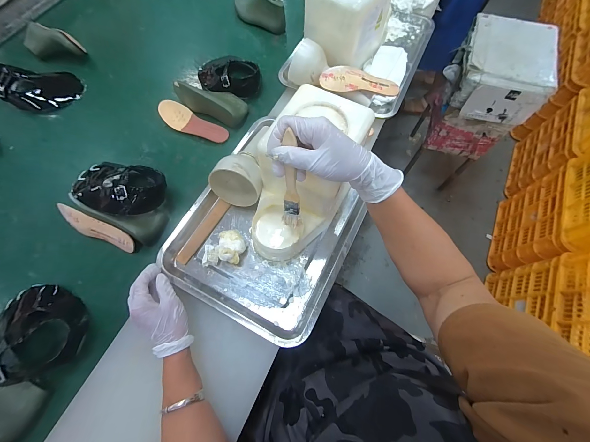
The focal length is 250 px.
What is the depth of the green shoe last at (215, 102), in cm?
61.1
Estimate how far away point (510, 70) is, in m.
0.825
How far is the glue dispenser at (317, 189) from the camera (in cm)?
41.2
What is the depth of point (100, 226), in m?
0.489
